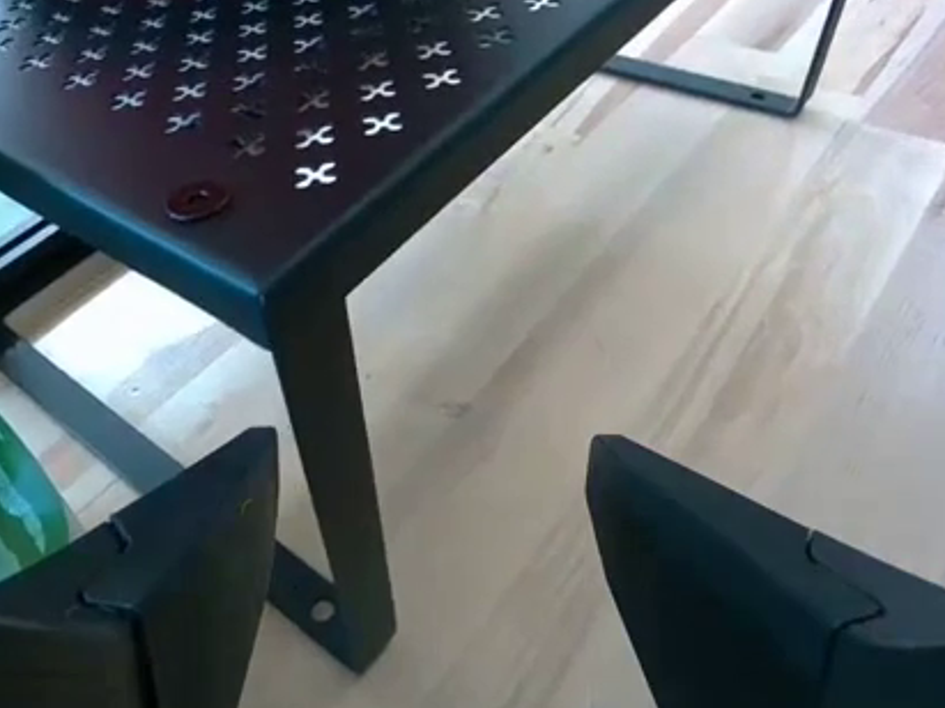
Prompt: you're the gripper. is the black stand at <318, 136> less than 140 mm from your fingertips?
Response: Yep.

